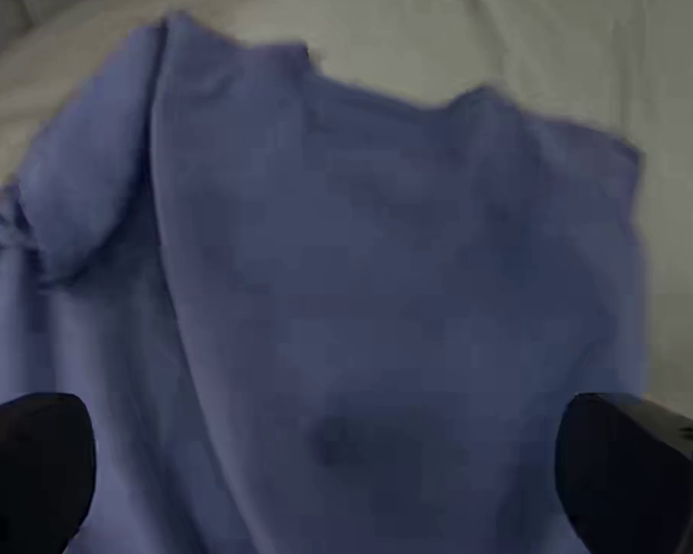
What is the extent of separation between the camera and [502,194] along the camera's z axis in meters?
0.20

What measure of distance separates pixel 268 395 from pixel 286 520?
0.150 ft

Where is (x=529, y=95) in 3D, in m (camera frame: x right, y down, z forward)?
(0.130, -0.122, 0.269)

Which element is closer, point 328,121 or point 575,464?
point 575,464

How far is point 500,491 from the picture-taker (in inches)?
5.84

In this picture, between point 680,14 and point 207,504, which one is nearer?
point 207,504

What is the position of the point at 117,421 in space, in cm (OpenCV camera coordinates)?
(-8.3, 5.7, 14.3)

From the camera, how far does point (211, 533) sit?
0.452 ft

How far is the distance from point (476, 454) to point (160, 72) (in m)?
0.24

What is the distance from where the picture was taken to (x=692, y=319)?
0.19 metres

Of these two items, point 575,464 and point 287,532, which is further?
point 287,532

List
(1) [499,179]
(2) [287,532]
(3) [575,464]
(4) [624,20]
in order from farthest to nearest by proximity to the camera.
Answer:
(4) [624,20], (1) [499,179], (2) [287,532], (3) [575,464]

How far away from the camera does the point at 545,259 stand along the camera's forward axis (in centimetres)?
19.0

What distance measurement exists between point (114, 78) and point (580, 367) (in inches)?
10.69

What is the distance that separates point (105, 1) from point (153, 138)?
0.27 m

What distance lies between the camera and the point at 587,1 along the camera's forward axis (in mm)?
373

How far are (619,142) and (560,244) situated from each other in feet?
0.36

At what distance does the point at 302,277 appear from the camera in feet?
0.58

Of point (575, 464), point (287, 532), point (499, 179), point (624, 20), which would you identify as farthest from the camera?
point (624, 20)

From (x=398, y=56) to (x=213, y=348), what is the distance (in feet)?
0.78

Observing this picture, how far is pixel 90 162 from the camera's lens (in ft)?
0.57

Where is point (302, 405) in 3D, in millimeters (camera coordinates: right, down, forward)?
(-15, 47, 155)

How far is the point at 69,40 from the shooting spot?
0.28 metres
